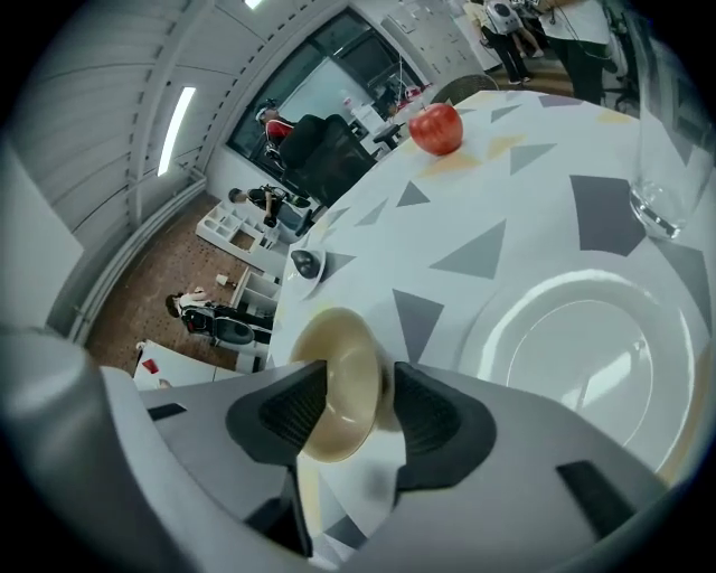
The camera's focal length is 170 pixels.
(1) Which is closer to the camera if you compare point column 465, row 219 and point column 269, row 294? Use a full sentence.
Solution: Looking at point column 465, row 219 and point column 269, row 294, what sits nearer the lens is point column 465, row 219.
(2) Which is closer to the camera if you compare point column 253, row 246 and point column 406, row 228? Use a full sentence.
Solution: Looking at point column 253, row 246 and point column 406, row 228, what sits nearer the lens is point column 406, row 228.
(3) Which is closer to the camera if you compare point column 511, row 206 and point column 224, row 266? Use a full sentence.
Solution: Looking at point column 511, row 206 and point column 224, row 266, what sits nearer the lens is point column 511, row 206.
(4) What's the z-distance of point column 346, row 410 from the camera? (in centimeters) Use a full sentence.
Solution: The distance from the camera to point column 346, row 410 is 13.2 cm.
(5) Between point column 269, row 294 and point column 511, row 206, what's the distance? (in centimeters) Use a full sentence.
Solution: Between point column 269, row 294 and point column 511, row 206, the distance is 321.1 cm.
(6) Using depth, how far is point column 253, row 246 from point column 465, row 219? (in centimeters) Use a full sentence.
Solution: In the real scene, point column 253, row 246 and point column 465, row 219 are separated by 365.3 cm, point to point.
